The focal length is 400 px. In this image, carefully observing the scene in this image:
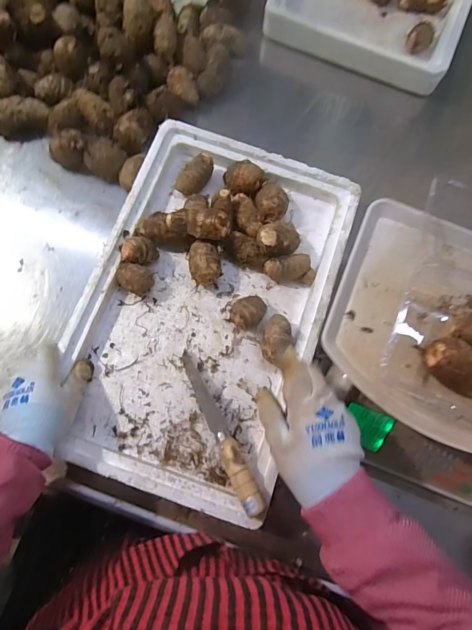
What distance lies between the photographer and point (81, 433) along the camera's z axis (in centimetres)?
48.9

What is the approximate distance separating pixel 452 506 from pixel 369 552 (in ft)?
0.89

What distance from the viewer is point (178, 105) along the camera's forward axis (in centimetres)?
60.5

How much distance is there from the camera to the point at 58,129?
0.57 meters

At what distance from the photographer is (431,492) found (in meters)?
0.51

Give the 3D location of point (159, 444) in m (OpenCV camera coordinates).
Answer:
(-0.094, 0.159, 0.489)

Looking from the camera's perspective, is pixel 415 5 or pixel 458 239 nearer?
pixel 458 239

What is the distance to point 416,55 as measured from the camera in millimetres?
650

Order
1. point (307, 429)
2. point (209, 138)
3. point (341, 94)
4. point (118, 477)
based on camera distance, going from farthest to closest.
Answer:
point (341, 94), point (209, 138), point (118, 477), point (307, 429)

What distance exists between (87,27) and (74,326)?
1.485 ft

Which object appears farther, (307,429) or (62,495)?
(62,495)

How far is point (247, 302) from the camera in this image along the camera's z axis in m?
0.50

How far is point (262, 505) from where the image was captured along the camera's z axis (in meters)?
0.43

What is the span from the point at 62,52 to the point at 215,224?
1.145 ft

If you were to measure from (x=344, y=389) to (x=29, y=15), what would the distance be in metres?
0.66

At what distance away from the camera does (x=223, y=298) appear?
1.772 ft

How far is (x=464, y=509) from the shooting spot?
50.8 cm

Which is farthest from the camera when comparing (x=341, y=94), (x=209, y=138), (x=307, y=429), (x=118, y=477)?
(x=341, y=94)

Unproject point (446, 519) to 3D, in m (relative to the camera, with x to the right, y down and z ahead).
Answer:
(0.273, 0.264, 0.515)

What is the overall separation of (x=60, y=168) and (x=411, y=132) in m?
0.56

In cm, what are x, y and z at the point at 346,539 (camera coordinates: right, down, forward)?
(8.9, 18.1, 32.0)

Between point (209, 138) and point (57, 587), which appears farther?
point (209, 138)

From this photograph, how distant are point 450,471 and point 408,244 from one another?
27.4cm
